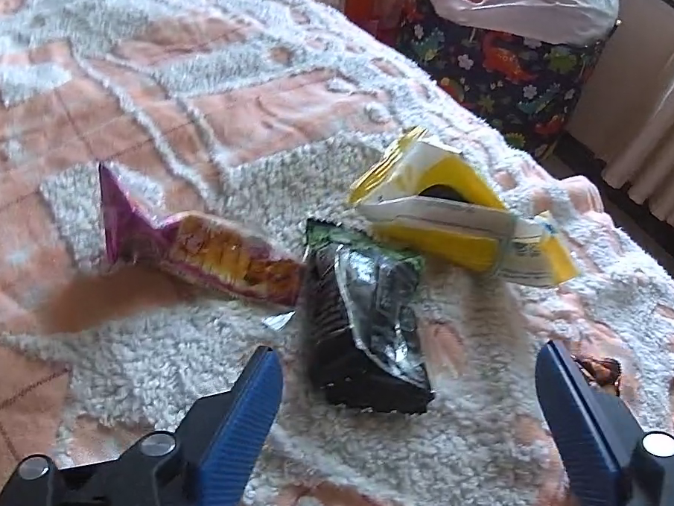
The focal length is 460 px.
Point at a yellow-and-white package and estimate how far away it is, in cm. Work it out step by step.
Location: (422, 197)
Endpoints: (376, 164), (544, 286)
Span in the image = sqrt((544 - 376)**2 + (286 - 164)**2) = 208 px
Real span ~ 9.5 cm
Distance from the camera = focal length * real span / span in the image = 460 * 9.5 / 208 = 21.0 cm
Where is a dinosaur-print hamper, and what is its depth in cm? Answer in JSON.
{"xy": [517, 83], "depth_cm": 99.8}
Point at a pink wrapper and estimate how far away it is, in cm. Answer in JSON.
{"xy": [199, 248], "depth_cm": 14.8}
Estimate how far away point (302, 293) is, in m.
0.167
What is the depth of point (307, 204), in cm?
19.9
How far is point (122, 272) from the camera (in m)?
0.137
